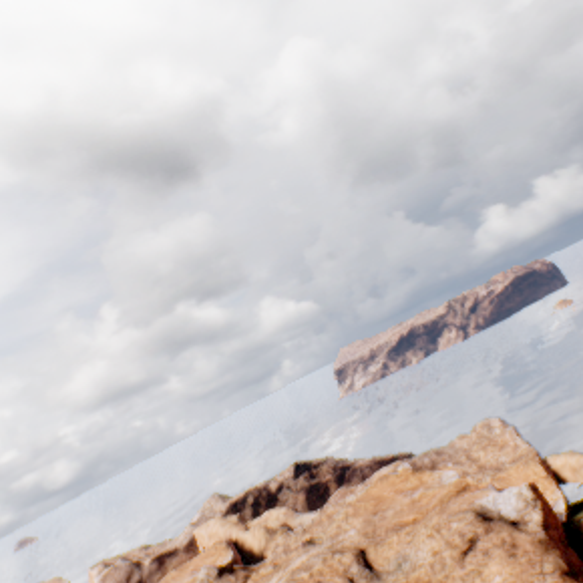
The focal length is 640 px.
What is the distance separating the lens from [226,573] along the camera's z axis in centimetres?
6107

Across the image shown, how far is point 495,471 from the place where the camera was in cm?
7018

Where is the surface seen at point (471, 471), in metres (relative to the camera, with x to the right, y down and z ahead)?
(20.18, 19.54, 74.88)

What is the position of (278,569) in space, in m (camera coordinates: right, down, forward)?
(-1.09, 23.75, 59.60)

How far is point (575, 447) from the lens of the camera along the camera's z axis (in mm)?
82741

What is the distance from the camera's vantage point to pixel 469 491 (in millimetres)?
52443

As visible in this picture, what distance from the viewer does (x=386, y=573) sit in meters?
45.2

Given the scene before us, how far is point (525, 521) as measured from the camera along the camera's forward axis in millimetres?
41979

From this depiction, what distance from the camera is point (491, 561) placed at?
4009cm

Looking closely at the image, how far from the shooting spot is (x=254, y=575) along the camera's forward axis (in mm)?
60776

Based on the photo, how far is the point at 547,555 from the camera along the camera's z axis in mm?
38540
